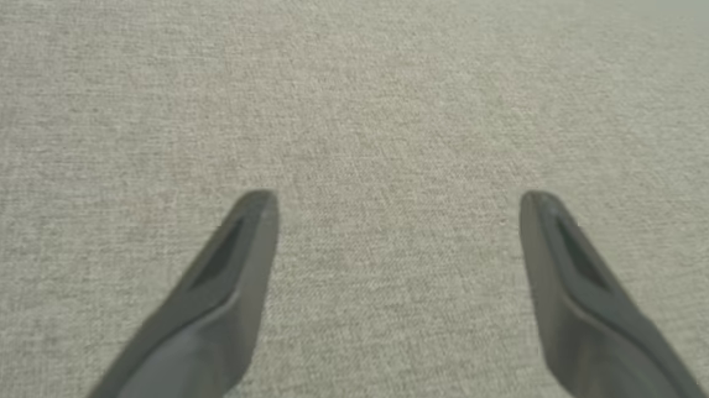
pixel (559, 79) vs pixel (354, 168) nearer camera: pixel (354, 168)
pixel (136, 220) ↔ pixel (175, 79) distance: 7 centimetres
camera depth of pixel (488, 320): 16 centimetres
